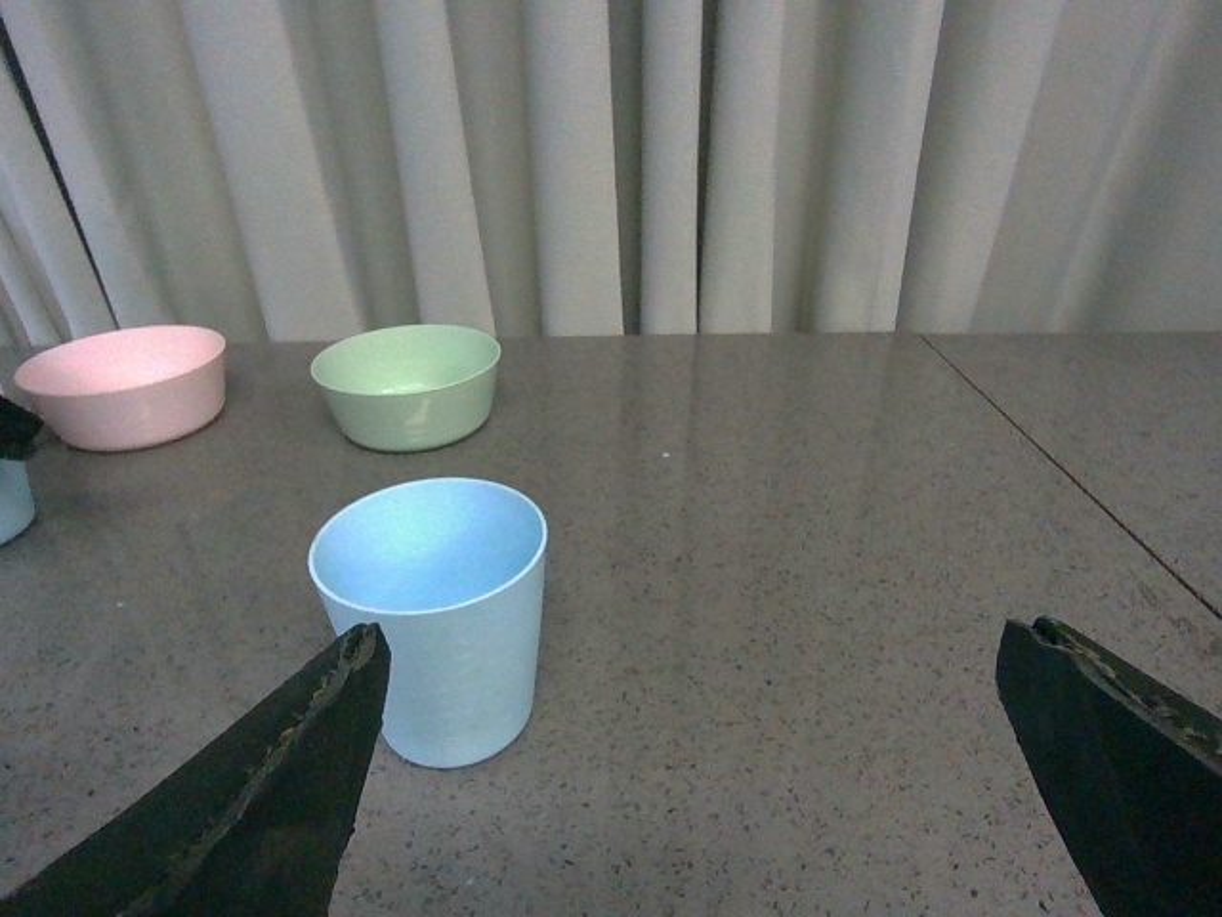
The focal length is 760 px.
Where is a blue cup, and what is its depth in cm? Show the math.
Pixel: (434, 558)
Edge pixels: (401, 485), (511, 739)
Size in the image = sqrt((511 - 401)^2 + (739 - 485)^2) = 277 px
Real size: about 10.0 cm
Depth = focal length * real size / size in the image = 760 * 10.0 / 277 = 27.4 cm
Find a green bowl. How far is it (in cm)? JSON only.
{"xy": [371, 371], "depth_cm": 52.7}
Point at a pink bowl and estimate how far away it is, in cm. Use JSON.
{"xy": [155, 402], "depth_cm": 46.0}
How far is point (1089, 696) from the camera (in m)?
0.083
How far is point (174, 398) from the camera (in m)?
0.469
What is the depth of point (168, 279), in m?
0.649
